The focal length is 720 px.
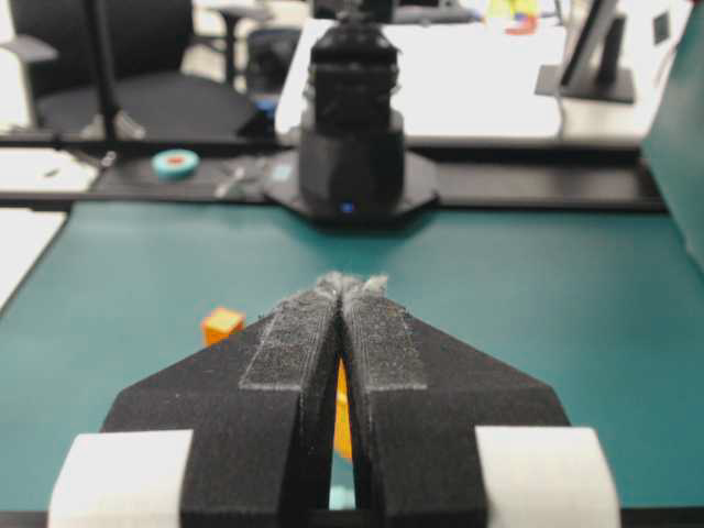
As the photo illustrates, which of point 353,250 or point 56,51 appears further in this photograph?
point 56,51

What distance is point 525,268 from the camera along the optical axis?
2.339 ft

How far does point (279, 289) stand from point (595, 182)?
448 mm

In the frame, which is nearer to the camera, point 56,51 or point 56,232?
point 56,232

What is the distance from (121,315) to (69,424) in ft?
0.42

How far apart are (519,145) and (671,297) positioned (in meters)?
0.33

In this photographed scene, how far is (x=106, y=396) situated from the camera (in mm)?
537

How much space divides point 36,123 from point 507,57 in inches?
41.38

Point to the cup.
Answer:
(342, 413)

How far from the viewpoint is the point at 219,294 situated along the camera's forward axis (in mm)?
653

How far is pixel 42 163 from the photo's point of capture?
892mm

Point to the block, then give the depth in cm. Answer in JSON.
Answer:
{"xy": [222, 323], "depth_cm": 58.0}

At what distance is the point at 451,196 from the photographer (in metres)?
0.83

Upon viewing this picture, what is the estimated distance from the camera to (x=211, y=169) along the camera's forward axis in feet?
2.85

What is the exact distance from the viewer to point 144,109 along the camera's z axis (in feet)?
5.26

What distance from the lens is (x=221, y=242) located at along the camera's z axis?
2.392ft

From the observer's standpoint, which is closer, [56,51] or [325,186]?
[325,186]

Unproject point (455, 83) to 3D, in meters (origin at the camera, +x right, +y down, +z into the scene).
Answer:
(0.180, -0.318, 1.189)

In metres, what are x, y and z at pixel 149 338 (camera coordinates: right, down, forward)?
(-0.166, 0.053, 0.597)
